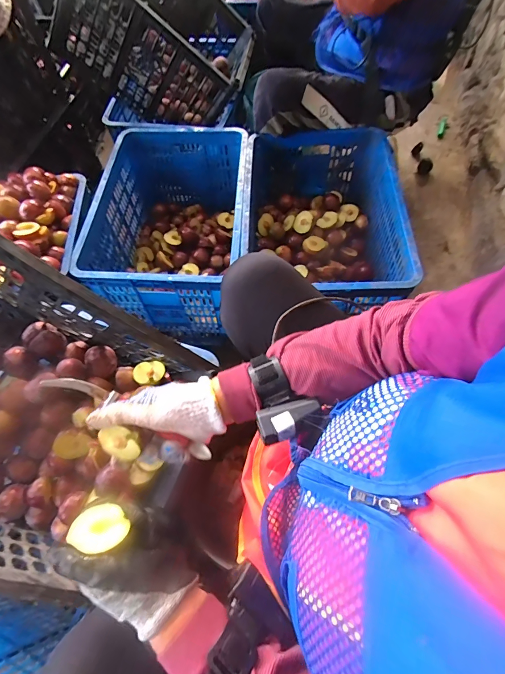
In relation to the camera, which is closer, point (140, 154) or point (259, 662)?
point (259, 662)

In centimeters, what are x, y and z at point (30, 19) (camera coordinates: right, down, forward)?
(-58.1, -83.0, 90.1)

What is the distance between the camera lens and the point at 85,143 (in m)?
1.250

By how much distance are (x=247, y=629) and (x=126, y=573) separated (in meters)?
0.120

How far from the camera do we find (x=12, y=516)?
0.547 metres

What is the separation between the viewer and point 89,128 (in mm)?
1422

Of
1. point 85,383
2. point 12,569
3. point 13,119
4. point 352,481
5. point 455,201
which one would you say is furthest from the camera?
point 455,201

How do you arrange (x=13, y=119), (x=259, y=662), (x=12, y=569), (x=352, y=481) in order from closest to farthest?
(x=352, y=481), (x=259, y=662), (x=12, y=569), (x=13, y=119)

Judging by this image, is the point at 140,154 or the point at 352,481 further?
the point at 140,154

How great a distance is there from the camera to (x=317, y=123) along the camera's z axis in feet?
3.032

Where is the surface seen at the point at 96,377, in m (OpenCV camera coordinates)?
(-0.278, 0.072, 0.615)

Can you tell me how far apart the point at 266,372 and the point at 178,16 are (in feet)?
4.592

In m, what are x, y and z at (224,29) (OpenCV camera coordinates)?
(-0.090, -0.999, 1.120)

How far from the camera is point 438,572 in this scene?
0.618 ft

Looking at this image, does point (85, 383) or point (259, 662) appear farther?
point (85, 383)

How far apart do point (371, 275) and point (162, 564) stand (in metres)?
0.861

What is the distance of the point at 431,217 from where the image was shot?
1.190 meters

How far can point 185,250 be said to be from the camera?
101.5cm

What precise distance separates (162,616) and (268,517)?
160mm

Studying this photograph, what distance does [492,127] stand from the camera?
1074 millimetres

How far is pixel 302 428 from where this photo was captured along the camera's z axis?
14.04 inches

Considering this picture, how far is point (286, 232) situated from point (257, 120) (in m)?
0.298

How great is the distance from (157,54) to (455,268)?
3.450 feet
